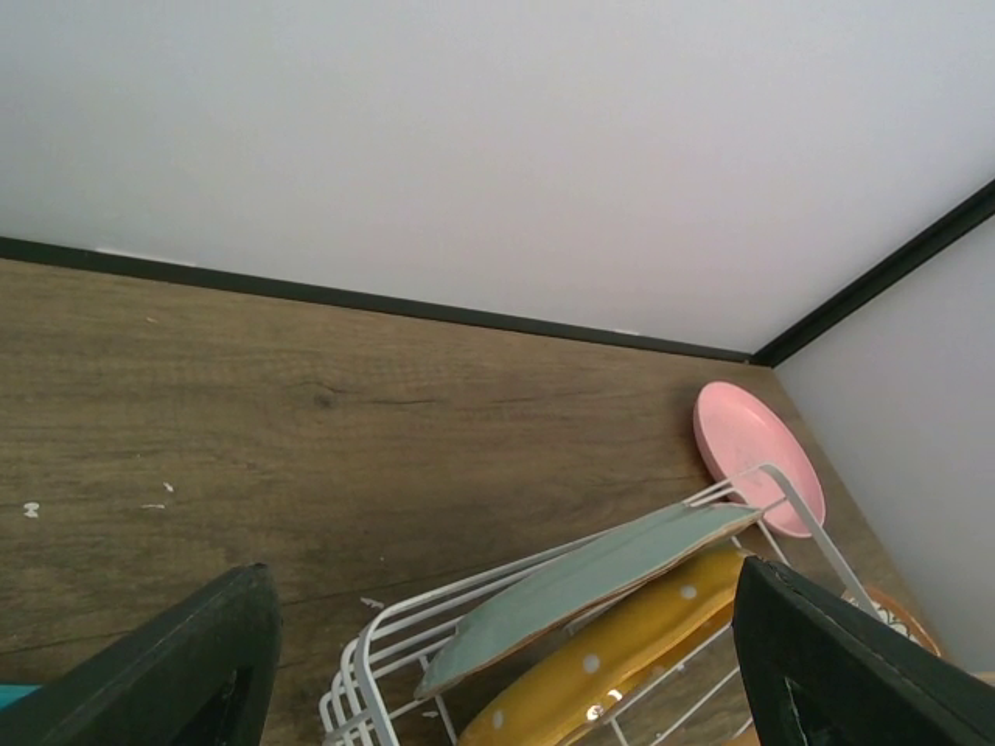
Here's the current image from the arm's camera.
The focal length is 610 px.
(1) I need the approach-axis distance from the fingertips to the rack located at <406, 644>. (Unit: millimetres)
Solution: ~160 millimetres
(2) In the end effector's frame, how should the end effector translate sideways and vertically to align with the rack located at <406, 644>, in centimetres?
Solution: left 5.2 centimetres / down 19.1 centimetres
